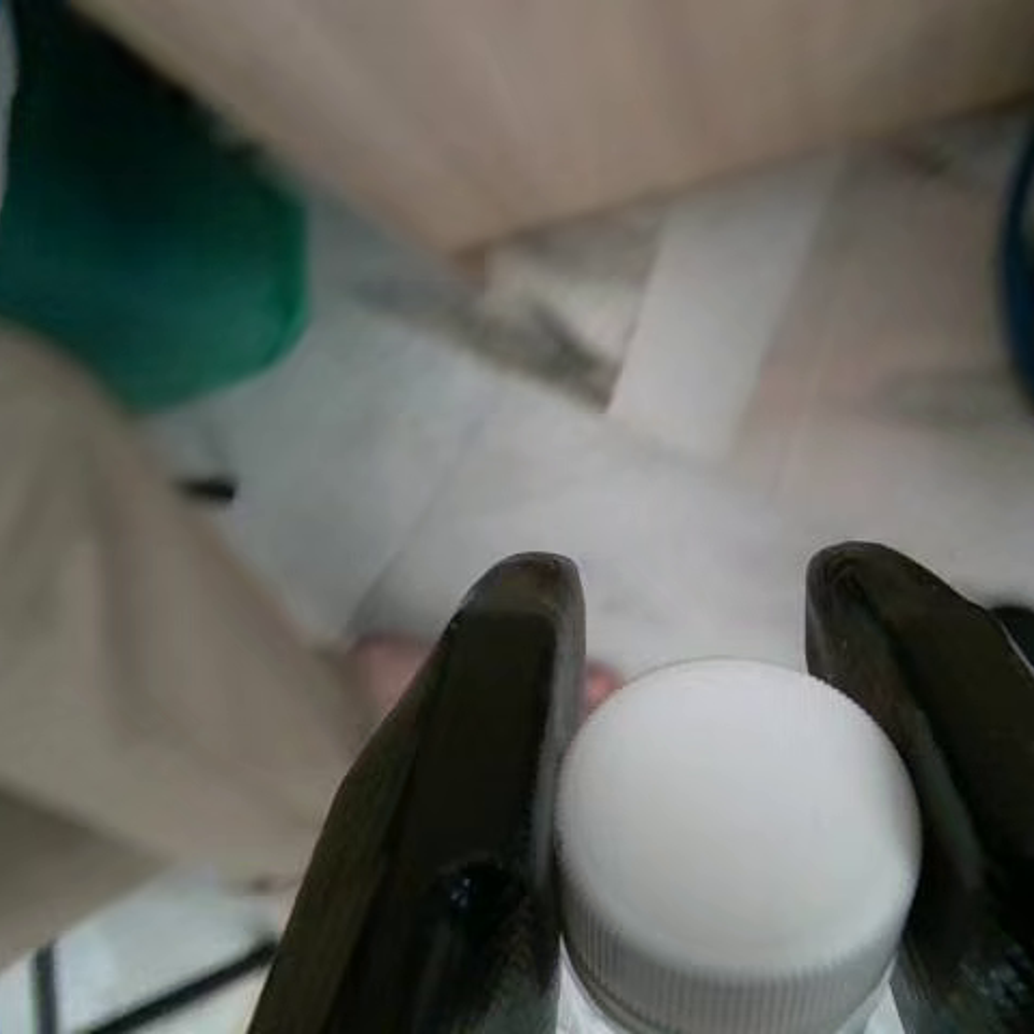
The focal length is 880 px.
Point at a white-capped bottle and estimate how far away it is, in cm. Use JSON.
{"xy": [737, 830], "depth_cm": 6.3}
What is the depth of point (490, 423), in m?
0.763
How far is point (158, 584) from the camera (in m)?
0.331
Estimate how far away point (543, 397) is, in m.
0.743
